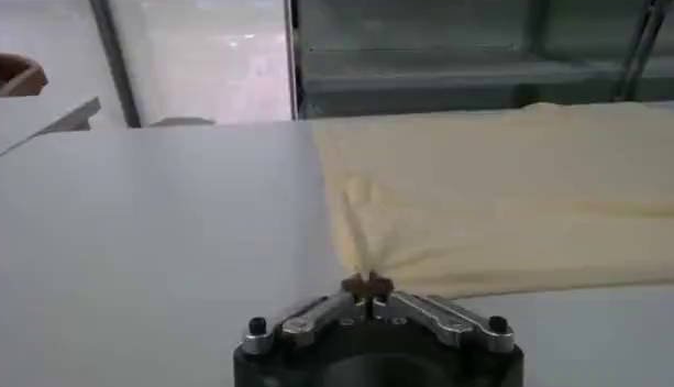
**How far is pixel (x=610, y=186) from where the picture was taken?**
333 millimetres.

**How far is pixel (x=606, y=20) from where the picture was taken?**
1385 millimetres.

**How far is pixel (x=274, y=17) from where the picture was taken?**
1437 millimetres.

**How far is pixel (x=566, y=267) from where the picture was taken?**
237 millimetres.

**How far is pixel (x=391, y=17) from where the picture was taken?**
1300 millimetres.

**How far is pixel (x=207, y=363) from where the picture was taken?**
181 millimetres.

